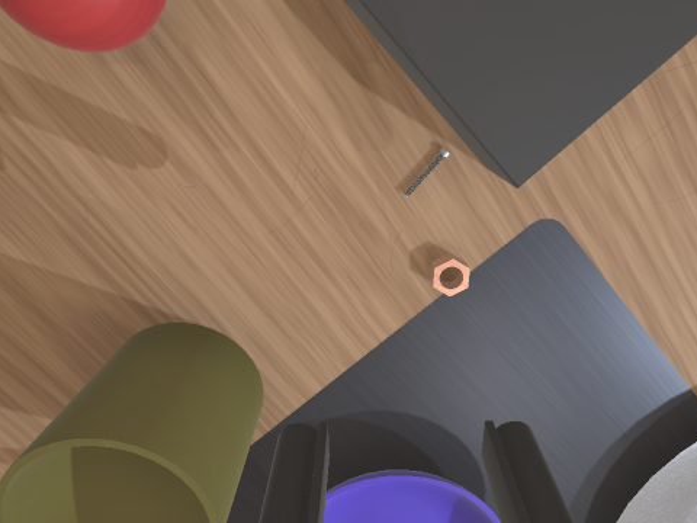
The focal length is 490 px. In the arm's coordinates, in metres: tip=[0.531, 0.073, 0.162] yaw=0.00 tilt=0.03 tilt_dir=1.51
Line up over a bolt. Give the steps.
Bolt: at (427, 172)
Where the gripper would land: (388, 299)
Gap right in the image: about 0.016 m
Gap up in the image: about 0.062 m
Image right, in the arm's axes = (cos(yaw), sin(yaw)) = (cos(0.00), sin(0.00)) = (1.000, 0.000)
Image up, in the arm's axes = (-sin(yaw), cos(yaw)) = (0.000, 1.000)
Move = gap right * image right + gap up * image up = 0.016 * (1.000, 0.000) + 0.062 * (0.000, 1.000) = (0.016, 0.062) m
Goal = tip + move = (0.531, 0.073) + (0.016, 0.062) = (0.547, 0.135) m
Distance to move = sqrt(0.016^2 + 0.062^2) = 0.064 m
Lined up before moving (within 0.02 m)? 0.064 >= 0.02, so no
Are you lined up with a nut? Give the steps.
Nut: at (458, 282)
Where the gripper would land: (388, 299)
Gap right in the image: about 0.032 m
Gap up in the image: about 0.011 m
Image right, in the arm's axes = (cos(yaw), sin(yaw)) = (cos(0.00), sin(0.00)) = (1.000, 0.000)
Image up, in the arm's axes = (-sin(yaw), cos(yaw)) = (0.000, 1.000)
Move = gap right * image right + gap up * image up = 0.032 * (1.000, 0.000) + 0.011 * (0.000, 1.000) = (0.032, 0.011) m
Goal = tip + move = (0.531, 0.073) + (0.032, 0.011) = (0.563, 0.084) m
Distance to move = sqrt(0.032^2 + 0.011^2) = 0.034 m
Lined up (within 0.02 m)? 0.034 >= 0.02, so no
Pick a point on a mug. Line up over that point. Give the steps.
Mug: at (156, 414)
Where the gripper would land: (388, 299)
Gap right in the image: about -0.086 m
Gap up in the image: about -0.014 m
Image right, in the arm's axes = (cos(yaw), sin(yaw)) = (cos(0.00), sin(0.00)) = (1.000, 0.000)
Image up, in the arm's axes = (-sin(yaw), cos(yaw)) = (0.000, 1.000)
Move = gap right * image right + gap up * image up = -0.086 * (1.000, 0.000) + (-0.014) * (0.000, 1.000) = (-0.086, -0.014) m
Goal = tip + move = (0.531, 0.073) + (-0.086, -0.014) = (0.445, 0.059) m
Distance to move = sqrt((-0.086)^2 + (-0.014)^2) = 0.087 m
Lined up before moving (within 0.02 m)? 0.087 >= 0.02, so no
